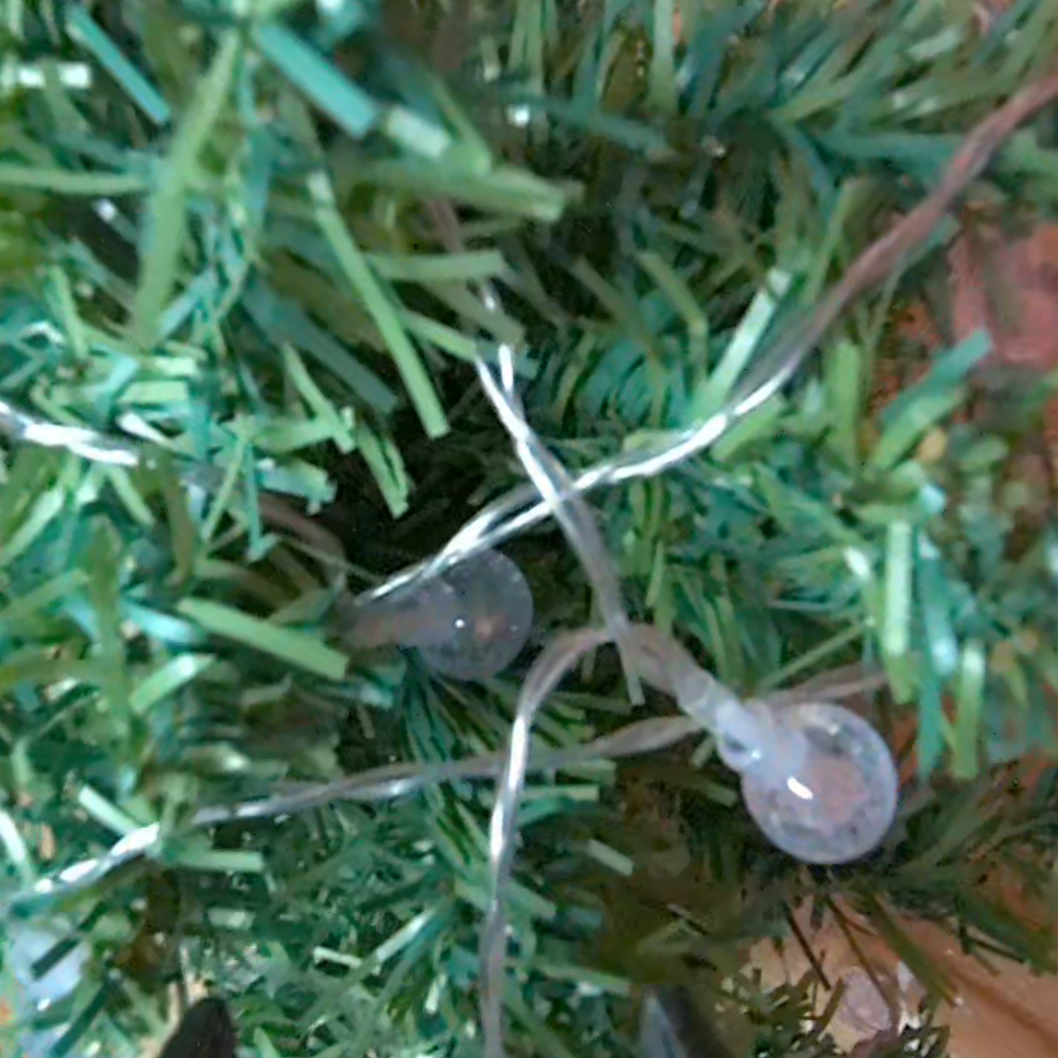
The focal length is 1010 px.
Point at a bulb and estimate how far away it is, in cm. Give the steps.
Pixel: (808, 757)
Edges: (804, 703), (814, 863)
Span in pixels = √((814 - 804)² + (863 - 703)²) = 160 px
Actual span ≈ 1.7 cm
Distance from the camera = focal length × actual span / span in pixels = 1010 × 1.7 / 160 = 10.7 cm
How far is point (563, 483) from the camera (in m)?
0.10
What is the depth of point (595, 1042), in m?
0.12
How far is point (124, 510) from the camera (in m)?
0.10
